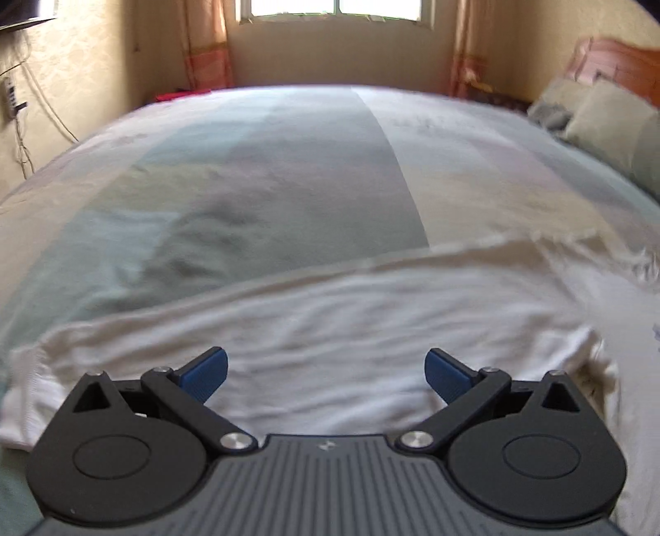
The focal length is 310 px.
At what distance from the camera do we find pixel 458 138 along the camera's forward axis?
521mm

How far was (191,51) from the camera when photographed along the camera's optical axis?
1.59 meters

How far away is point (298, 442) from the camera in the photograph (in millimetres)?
61

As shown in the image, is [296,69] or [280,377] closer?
[280,377]

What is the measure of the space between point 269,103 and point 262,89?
0.37m

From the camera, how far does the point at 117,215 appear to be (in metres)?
0.28

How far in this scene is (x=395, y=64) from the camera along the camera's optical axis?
5.871ft

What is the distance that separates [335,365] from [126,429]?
11.8cm

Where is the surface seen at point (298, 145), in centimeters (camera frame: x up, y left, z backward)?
(19.8, 4.3, -42.9)

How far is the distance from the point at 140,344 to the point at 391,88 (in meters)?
2.32

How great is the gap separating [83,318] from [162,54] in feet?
8.07

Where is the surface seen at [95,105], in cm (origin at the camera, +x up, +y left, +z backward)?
(99.9, 134.5, -117.5)

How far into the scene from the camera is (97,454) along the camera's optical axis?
4.5cm

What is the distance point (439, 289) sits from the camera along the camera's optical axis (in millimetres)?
208

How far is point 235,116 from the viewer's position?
601 millimetres

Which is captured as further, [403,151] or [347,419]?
[403,151]
